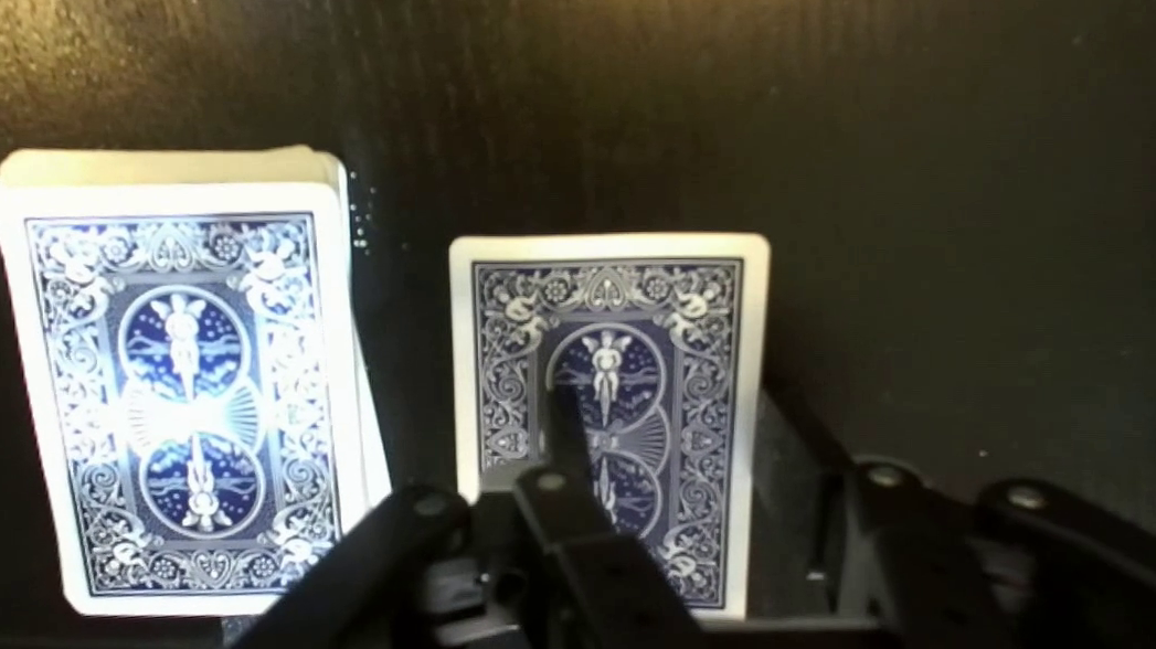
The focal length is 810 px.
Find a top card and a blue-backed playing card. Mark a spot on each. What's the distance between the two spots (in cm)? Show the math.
Top card: pixel (177, 279), depth: about 15.6 cm
Blue-backed playing card: pixel (618, 316), depth: about 16.7 cm
Difference in the image plane: about 8.6 cm
Depth difference = 16.7 - 15.6 = 1.1 cm
Distance = sqrt(difference in the image plane^2 + depth difference^2) = sqrt(8.6^2 + 1.1^2) = 8.7 cm
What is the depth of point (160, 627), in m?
0.19
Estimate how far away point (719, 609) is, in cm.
18.4
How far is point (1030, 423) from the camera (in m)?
0.17
